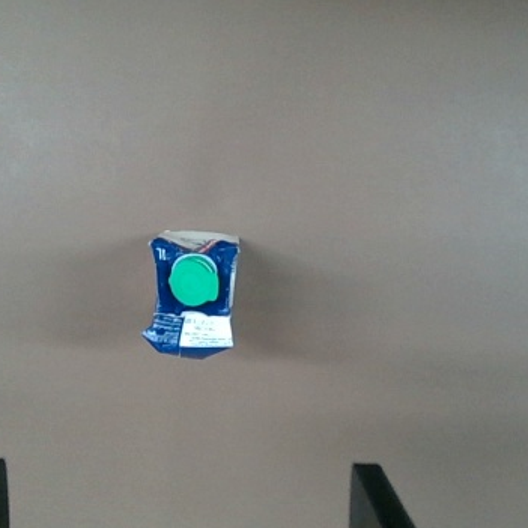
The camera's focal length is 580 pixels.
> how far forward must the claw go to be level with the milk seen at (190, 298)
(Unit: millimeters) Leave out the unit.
227
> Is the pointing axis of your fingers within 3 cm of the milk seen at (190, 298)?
Yes.
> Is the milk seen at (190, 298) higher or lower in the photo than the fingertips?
Higher.
